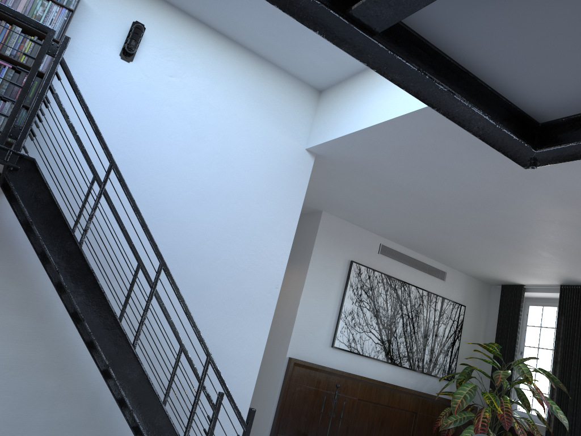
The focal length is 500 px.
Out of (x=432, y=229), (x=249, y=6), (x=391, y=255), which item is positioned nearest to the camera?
(x=249, y=6)

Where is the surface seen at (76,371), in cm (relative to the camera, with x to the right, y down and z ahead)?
(-166, 135, 391)

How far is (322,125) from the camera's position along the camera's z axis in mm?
5174

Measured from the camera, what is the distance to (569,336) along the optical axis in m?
7.42

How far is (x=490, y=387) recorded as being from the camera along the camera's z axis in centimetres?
830

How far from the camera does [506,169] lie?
179 inches

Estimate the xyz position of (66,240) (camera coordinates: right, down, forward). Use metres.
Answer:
(-1.42, 0.27, 3.19)

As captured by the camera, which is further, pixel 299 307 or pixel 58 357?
pixel 299 307

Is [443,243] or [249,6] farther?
[443,243]

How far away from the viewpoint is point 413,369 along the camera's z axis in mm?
7853

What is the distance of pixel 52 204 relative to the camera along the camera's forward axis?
10.4ft

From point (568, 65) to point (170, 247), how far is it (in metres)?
3.83

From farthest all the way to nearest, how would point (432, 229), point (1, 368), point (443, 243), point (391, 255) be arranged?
point (391, 255) → point (443, 243) → point (432, 229) → point (1, 368)

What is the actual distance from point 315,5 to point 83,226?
3.62 m

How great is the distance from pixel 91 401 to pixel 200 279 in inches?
50.5

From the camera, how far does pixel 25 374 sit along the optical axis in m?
3.73

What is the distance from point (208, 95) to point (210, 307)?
6.49ft

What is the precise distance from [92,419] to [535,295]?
7.27m

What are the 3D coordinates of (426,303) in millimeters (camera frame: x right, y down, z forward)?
(2206, 1713, 8160)

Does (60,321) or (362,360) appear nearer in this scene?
(60,321)

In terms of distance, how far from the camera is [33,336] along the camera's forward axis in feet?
12.4

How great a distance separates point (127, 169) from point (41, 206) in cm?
120

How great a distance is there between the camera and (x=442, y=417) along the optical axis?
296 inches
